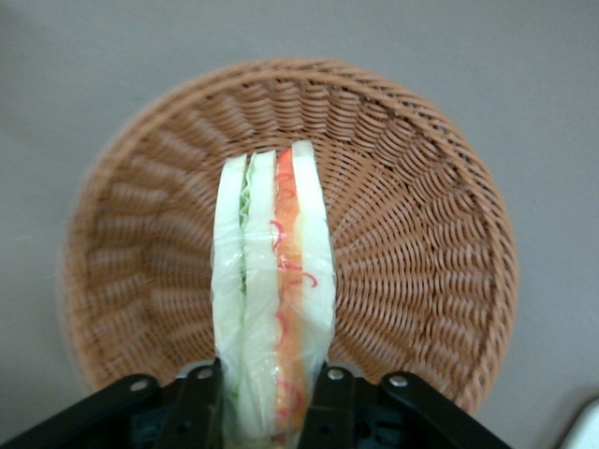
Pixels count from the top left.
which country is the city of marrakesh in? morocco
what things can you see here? there's a wrapped sandwich, a woven basket, a grey surface, black gripper jaws and part of a pale object at the corner.
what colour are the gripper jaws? black
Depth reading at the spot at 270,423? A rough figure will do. 116 mm
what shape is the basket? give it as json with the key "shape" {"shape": "round"}
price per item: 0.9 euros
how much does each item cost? each item costs 0.9 euros.
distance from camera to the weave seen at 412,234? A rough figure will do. 273 mm
